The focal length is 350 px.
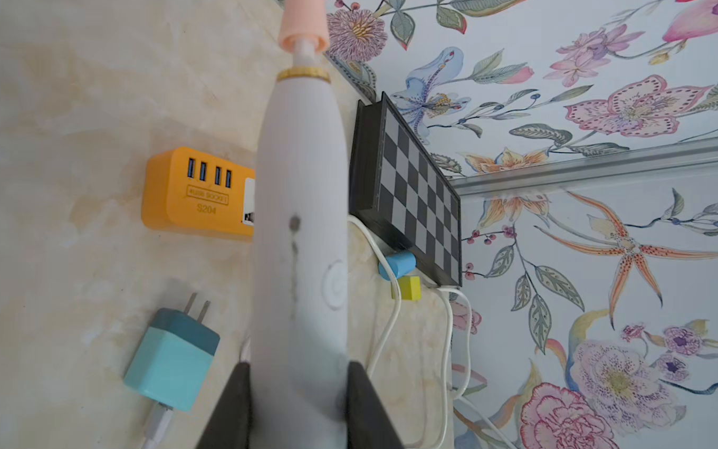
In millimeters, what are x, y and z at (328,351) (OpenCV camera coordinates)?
(-7, 23, 74)

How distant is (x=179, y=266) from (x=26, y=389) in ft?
0.32

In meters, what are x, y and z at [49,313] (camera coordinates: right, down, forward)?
(-0.162, 0.044, 0.167)

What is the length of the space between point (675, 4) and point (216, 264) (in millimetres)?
514

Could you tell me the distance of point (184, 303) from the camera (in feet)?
0.78

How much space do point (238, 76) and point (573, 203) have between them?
2.210 feet

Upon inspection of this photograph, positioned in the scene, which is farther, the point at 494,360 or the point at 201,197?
the point at 494,360

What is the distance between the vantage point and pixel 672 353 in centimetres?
63.0

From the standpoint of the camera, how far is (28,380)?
160 mm

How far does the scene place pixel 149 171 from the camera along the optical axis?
21.3 cm

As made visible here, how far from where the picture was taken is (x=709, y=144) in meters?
0.64

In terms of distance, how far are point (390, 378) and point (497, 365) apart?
32.4 cm

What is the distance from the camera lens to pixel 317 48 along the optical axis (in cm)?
7.9

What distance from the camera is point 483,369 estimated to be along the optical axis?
740mm

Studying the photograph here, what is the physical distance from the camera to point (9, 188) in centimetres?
15.2

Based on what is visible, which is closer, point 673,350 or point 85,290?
point 85,290

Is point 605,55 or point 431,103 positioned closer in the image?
point 605,55

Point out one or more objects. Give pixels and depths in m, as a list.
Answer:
- orange USB socket strip (193, 194): 0.214 m
- teal adapter (174, 359): 0.202 m
- electric toothbrush (300, 225): 0.070 m
